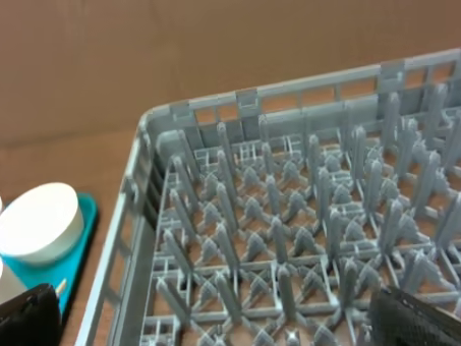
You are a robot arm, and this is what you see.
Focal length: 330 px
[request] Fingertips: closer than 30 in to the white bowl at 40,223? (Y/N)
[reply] Y
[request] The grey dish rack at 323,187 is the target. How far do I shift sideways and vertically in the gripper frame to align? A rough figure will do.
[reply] 4 in to the right, 3 in down
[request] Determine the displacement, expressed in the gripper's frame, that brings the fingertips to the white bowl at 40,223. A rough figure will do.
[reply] 9 in to the left, 6 in down, 12 in forward
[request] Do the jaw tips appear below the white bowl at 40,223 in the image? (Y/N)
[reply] Y
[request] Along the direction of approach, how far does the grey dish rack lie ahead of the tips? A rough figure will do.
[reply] Approx. 9 in
